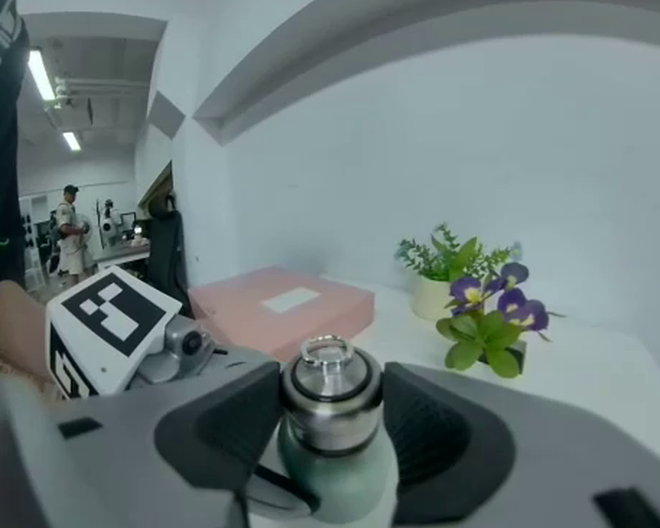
the spot at pixel (259, 217) camera distance (m): 0.895
measured depth of the steel lid seen at (330, 385) (m): 0.093
the spot at pixel (149, 150) distance from lens (m): 2.153
measured distance the steel lid seen at (330, 385) to the spot at pixel (149, 150) (m): 3.489
the spot at pixel (426, 212) depth (m): 0.455
